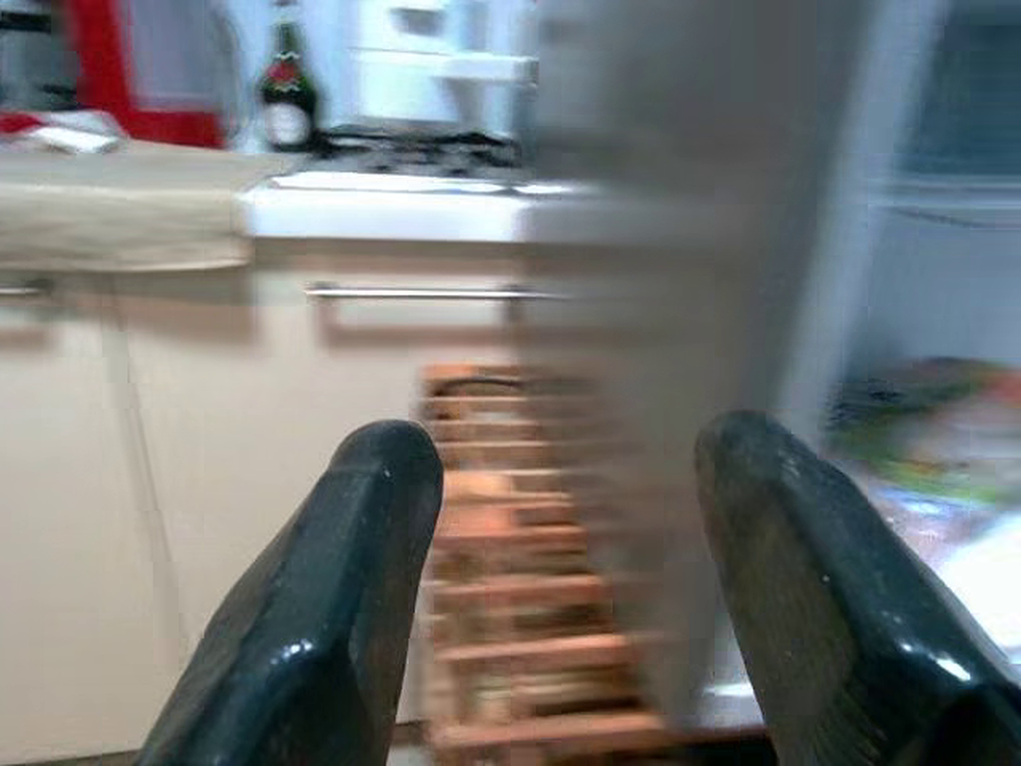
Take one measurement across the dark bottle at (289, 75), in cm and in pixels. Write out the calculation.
True size ~ 6.8 cm
Edges: (262, 78), (308, 73)
Apparent size = sqrt((308 - 262)**2 + (78 - 73)**2) = 46 px
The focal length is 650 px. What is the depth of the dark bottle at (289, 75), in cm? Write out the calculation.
Distance from the camera = focal length * true size / apparent size = 650 * 6.8 / 46 = 96.1 cm
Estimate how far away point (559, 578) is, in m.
0.40
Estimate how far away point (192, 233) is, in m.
0.56
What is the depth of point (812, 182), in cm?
21.4
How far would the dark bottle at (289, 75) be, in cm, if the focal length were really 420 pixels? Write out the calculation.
Distance from the camera = focal length * true size / apparent size = 420 * 6.8 / 46 = 62.1 cm
